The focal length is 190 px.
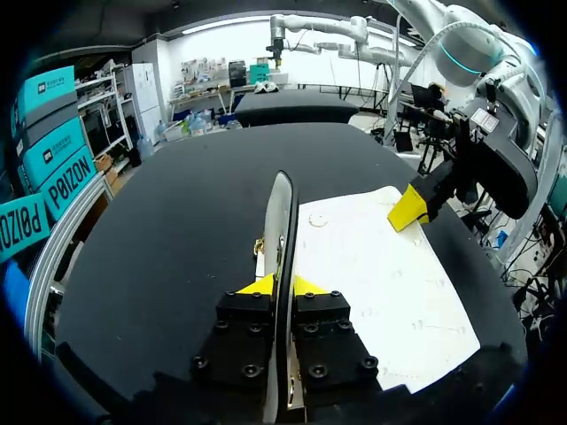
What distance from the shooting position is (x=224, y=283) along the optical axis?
6.97 inches

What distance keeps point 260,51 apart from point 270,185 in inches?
196.10

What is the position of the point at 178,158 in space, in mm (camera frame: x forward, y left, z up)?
(445, 288, 146)

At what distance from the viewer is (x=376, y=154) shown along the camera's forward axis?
40.1cm

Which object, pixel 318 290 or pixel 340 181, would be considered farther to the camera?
pixel 340 181

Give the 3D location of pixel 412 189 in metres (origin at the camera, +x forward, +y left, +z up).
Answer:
(0.140, -0.117, 0.020)

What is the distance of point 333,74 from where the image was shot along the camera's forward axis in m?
3.647

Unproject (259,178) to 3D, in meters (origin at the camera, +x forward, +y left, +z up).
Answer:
(0.329, 0.043, 0.058)

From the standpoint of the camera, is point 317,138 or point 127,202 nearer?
point 127,202

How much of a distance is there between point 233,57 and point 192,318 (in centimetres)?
519.0

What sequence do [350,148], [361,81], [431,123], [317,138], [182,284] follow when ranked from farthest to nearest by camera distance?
[361,81]
[431,123]
[317,138]
[350,148]
[182,284]

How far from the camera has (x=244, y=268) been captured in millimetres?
191

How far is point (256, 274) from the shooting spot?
18.3 cm

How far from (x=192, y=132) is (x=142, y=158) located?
3.851ft

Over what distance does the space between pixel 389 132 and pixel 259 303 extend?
2149 mm

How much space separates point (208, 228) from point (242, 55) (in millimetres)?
5051

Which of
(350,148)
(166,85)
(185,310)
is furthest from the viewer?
(166,85)

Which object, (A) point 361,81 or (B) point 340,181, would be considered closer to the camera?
(B) point 340,181

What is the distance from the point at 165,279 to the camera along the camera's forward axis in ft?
0.581

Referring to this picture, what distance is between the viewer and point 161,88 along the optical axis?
10.041 feet

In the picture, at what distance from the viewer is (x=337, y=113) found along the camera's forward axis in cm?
93.7

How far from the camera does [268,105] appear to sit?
0.935 metres

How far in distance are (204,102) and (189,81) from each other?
84.3cm
